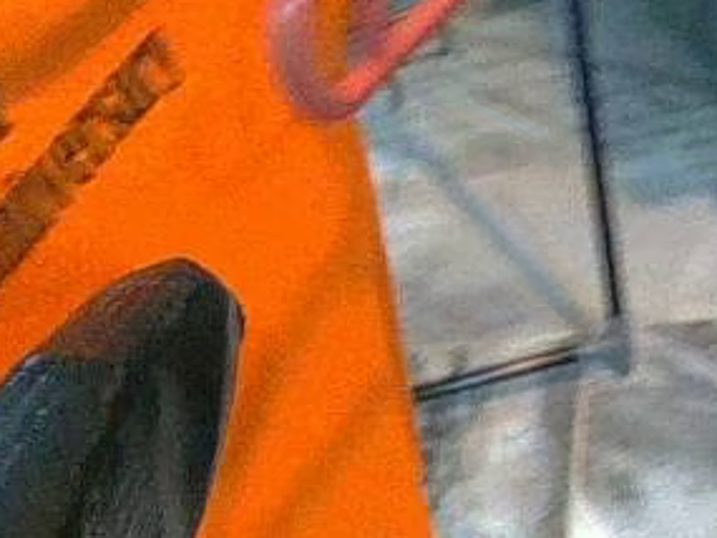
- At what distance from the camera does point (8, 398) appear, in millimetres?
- The depth is 72 mm.
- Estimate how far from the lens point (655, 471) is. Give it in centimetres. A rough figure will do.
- Its depth is about 92 cm.
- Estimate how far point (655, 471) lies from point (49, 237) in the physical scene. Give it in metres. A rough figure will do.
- roughly 0.72 m
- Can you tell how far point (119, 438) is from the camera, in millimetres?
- 70 mm, roughly.
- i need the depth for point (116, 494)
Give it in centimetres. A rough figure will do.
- I'd estimate 7 cm.
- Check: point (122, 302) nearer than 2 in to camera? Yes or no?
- no
